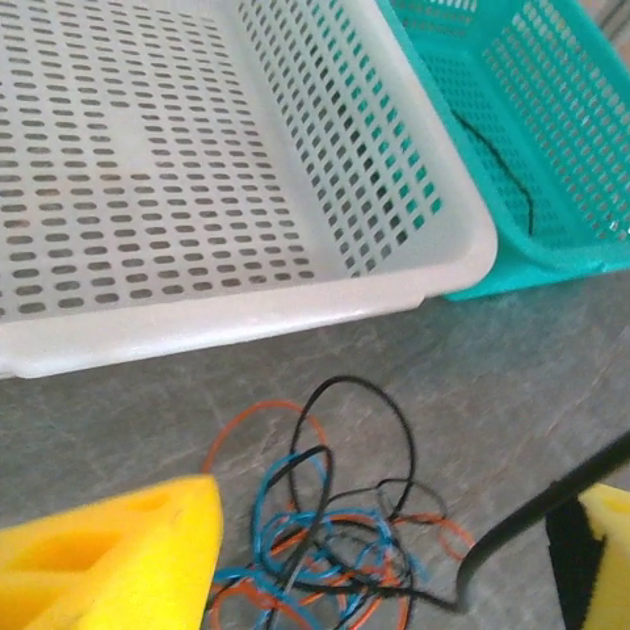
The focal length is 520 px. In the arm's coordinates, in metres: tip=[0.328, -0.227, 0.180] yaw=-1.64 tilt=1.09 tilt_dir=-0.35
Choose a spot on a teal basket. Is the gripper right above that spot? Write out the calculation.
Teal basket: pixel (593, 189)
Spot straight below the gripper: (202, 583)
Offset right in the image ≈ 0.281 m
Offset up in the image ≈ 0.328 m
Image right, in the arm's axes = (cos(yaw), sin(yaw)) = (cos(-1.64), sin(-1.64)) = (-0.069, -0.998)
Image up, in the arm's axes = (-sin(yaw), cos(yaw)) = (0.998, -0.069)
Move = offset right × image right + offset up × image up = 0.281 × (-0.069, -0.998) + 0.328 × (0.998, -0.069) = (0.308, -0.303) m
New position = tip + move = (0.328, -0.227) + (0.308, -0.303) = (0.636, -0.530) m
Length of the move = √(0.308² + (-0.303)²) = 0.432 m
Lined up (within 0.02 m)? 0.432 ≥ 0.02, so no
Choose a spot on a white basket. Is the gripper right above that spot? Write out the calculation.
White basket: pixel (193, 173)
Spot straight below the gripper: (202, 583)
Offset right in the image ≈ -0.046 m
Offset up in the image ≈ 0.220 m
Image right, in the arm's axes = (cos(yaw), sin(yaw)) = (cos(-1.64), sin(-1.64)) = (-0.069, -0.998)
Image up, in the arm's axes = (-sin(yaw), cos(yaw)) = (0.998, -0.069)
Move = offset right × image right + offset up × image up = -0.046 × (-0.069, -0.998) + 0.220 × (0.998, -0.069) = (0.223, 0.031) m
New position = tip + move = (0.328, -0.227) + (0.223, 0.031) = (0.551, -0.196) m
Length of the move = √(0.223² + 0.031²) = 0.225 m
Lined up (within 0.02 m)? 0.225 ≥ 0.02, so no
